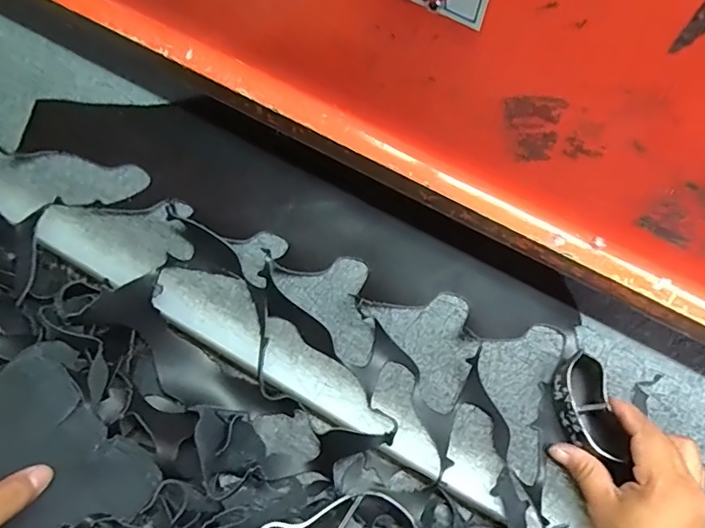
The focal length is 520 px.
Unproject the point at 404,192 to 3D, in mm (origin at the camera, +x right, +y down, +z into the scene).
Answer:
(44, -58, 444)

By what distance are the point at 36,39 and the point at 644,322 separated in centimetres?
66.1

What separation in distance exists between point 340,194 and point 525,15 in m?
0.229

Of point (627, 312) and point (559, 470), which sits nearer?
point (559, 470)

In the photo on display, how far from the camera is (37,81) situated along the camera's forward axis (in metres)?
0.534

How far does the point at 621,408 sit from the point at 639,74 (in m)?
0.230

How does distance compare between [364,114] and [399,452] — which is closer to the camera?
[399,452]

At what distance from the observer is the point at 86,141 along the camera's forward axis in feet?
1.671

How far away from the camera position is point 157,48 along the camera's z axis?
0.474m

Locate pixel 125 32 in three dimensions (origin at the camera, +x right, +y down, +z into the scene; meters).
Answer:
(-0.200, -0.201, 0.481)

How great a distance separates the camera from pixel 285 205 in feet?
1.589

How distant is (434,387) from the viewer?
41.7 centimetres

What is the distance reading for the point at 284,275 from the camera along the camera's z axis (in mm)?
455

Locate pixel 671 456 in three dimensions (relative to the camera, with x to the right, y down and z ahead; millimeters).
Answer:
(216, 131, 336)

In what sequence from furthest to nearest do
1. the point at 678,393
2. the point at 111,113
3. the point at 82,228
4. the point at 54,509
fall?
1. the point at 111,113
2. the point at 82,228
3. the point at 678,393
4. the point at 54,509

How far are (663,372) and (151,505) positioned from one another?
16.90 inches

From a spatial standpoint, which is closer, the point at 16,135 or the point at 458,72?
the point at 458,72

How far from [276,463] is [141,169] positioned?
0.300 m

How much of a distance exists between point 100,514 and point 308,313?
21.4cm

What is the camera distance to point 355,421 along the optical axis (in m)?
0.397

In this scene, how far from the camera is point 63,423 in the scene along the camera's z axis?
0.354m

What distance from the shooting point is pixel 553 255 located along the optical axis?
404 mm

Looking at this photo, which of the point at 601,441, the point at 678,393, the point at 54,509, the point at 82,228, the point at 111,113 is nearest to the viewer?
the point at 54,509
